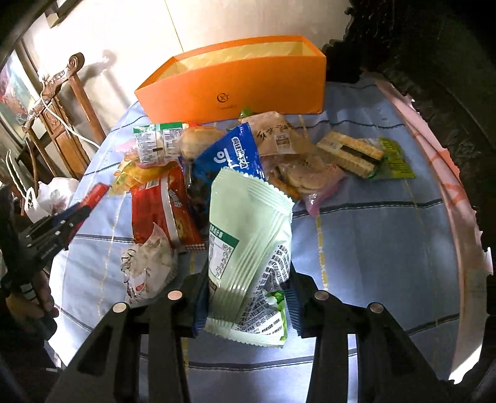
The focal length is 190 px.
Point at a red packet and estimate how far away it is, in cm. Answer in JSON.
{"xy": [161, 207], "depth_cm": 21.0}
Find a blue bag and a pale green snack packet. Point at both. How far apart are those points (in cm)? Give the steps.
Blue bag: at (232, 158), depth ≈ 18.0 cm
Pale green snack packet: at (248, 248), depth ≈ 8.9 cm
Offset in the image plane ≈ 7.0 cm
Depth offset = 18.0 - 8.9 = 9.1 cm
Distance = sqrt(offset in the image plane^2 + depth offset^2) = sqrt(7.0^2 + 9.1^2) = 11.5 cm
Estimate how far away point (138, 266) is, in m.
0.169
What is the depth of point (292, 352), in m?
0.147
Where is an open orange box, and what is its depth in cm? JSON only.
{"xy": [235, 90], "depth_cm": 26.8}
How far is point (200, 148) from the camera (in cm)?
19.4
